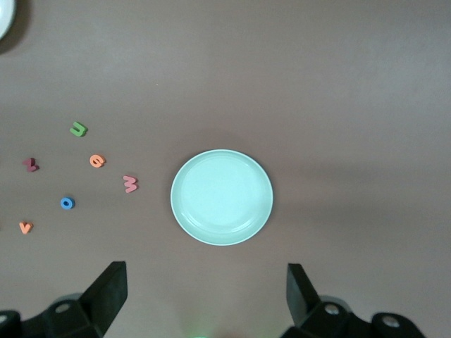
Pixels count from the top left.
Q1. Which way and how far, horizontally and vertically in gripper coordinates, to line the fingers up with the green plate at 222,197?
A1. right: 4 mm, down: 41 mm

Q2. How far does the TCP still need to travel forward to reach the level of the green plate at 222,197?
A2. 387 mm

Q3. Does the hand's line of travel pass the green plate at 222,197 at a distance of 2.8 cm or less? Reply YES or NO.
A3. NO

